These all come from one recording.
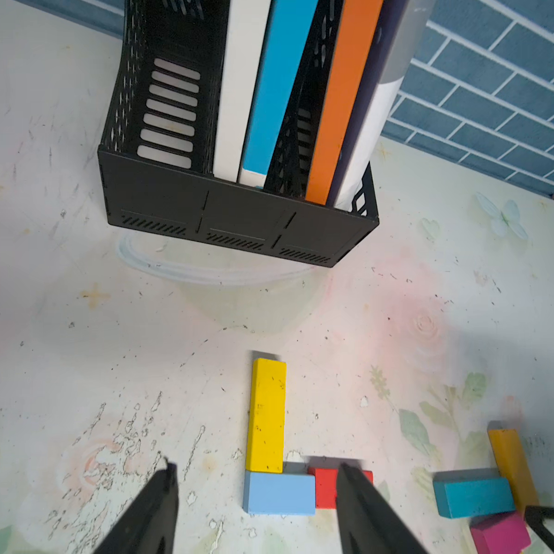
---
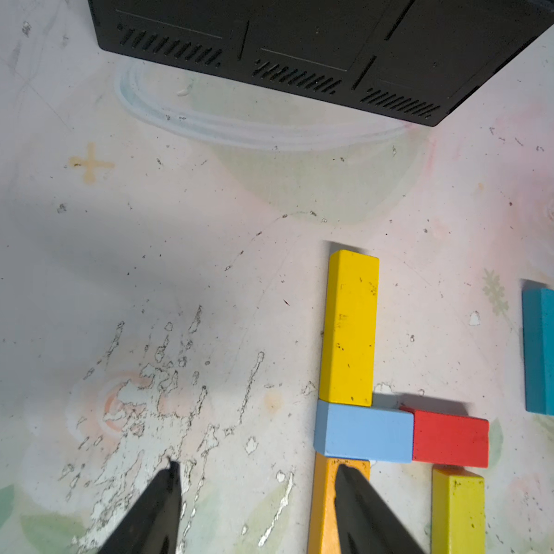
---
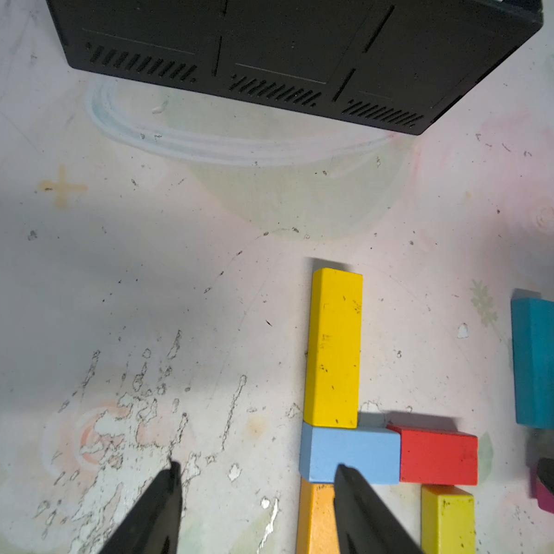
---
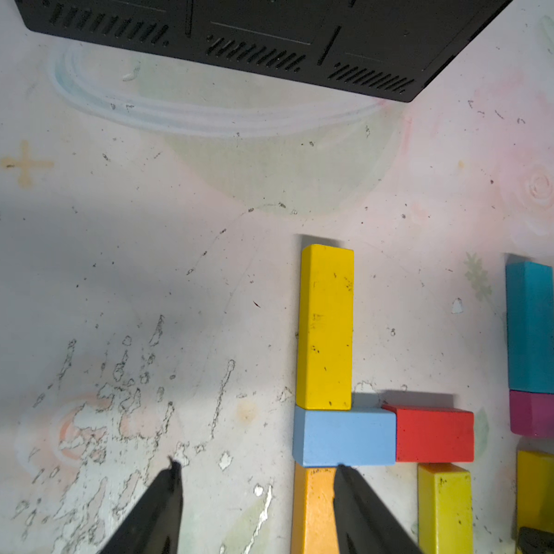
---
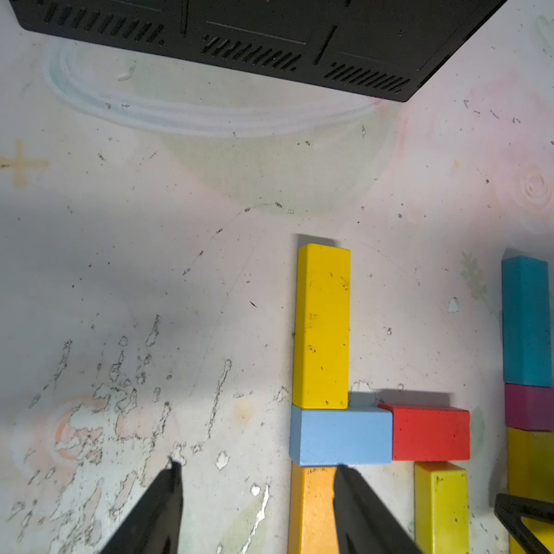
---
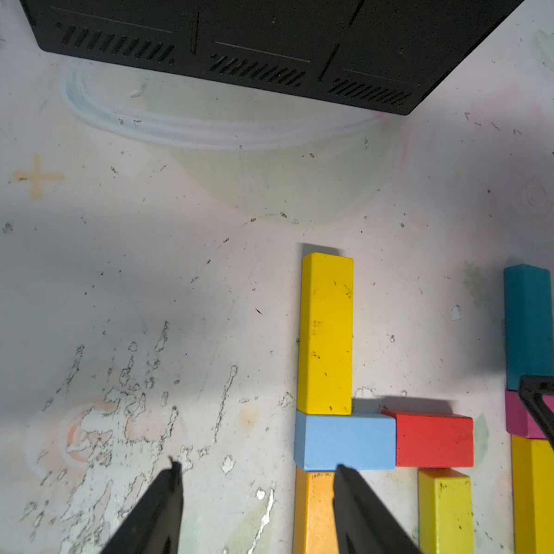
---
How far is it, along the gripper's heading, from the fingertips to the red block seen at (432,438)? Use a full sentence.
Only counting the approach direction, the red block seen at (432,438) is forward of the fingertip plane by 73 millimeters.
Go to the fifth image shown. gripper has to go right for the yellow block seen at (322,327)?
Yes
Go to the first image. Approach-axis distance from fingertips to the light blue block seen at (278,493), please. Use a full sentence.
Depth-wise, along the approach, the light blue block seen at (278,493) lies in front of the fingers by 96 millimeters.
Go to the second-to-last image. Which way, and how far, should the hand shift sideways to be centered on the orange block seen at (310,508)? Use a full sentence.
The left/right gap between the gripper fingers and the orange block seen at (310,508) measures 28 millimeters right.
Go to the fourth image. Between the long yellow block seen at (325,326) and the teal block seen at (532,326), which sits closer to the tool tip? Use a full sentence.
Of the long yellow block seen at (325,326) and the teal block seen at (532,326), the one with less distance to the fingertips is the long yellow block.
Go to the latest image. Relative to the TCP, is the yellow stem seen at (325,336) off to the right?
Yes
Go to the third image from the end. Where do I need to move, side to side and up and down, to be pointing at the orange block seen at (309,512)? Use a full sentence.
Lining up the fingers on the orange block seen at (309,512) means moving them 27 millimeters right and 89 millimeters down.
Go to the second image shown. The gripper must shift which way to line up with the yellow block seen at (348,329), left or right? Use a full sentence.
Measured against the claw, the yellow block seen at (348,329) lies right.
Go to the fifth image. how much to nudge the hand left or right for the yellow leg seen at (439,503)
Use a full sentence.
The sideways correction needed to align the end effector with the yellow leg seen at (439,503) is 111 millimeters right.
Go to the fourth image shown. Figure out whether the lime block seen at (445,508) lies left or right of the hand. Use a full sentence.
Relative to the end effector, the lime block seen at (445,508) falls on the right.
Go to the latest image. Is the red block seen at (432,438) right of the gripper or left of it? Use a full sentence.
Measured against the claw, the red block seen at (432,438) lies right.
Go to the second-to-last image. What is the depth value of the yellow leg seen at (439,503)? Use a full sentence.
Measured from the camera, the yellow leg seen at (439,503) is 191 millimeters away.
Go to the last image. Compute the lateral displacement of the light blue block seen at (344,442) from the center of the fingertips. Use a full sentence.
In the left-right direction, the light blue block seen at (344,442) is displaced from the claw by 49 millimeters right.
